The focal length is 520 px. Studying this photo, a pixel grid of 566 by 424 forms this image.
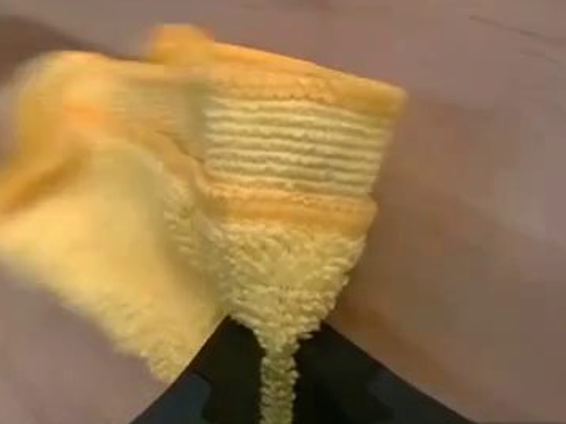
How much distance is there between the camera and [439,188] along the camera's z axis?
0.12 metres

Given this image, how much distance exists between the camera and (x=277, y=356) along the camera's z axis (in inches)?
3.46

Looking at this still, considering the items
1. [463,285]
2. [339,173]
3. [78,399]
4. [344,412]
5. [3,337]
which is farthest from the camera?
[3,337]

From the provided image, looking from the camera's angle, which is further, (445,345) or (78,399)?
(78,399)

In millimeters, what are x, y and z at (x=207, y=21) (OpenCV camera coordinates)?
(-25, -62, 170)

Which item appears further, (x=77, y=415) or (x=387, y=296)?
(x=77, y=415)

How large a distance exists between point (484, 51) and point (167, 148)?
7.2cm

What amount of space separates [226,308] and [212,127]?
0.111ft

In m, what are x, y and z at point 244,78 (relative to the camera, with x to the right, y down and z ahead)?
(-0.007, -0.024, 0.095)

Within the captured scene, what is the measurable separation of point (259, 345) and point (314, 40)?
0.09 metres

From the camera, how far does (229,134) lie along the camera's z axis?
95mm

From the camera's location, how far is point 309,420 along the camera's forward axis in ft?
0.25

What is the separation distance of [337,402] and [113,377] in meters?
0.16

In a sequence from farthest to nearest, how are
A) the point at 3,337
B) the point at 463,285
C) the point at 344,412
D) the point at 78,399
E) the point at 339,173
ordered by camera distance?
1. the point at 3,337
2. the point at 78,399
3. the point at 463,285
4. the point at 339,173
5. the point at 344,412

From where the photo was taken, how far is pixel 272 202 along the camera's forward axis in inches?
3.69

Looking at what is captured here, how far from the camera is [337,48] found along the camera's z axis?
14.0cm

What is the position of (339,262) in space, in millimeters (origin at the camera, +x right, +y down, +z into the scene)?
(10, 9, 94)

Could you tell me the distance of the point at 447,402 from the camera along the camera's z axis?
121 mm

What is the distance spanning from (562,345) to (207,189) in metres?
0.08

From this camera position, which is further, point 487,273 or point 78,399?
point 78,399

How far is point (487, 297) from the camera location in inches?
4.57

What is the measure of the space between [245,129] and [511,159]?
58 millimetres

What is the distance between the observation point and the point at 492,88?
117 millimetres
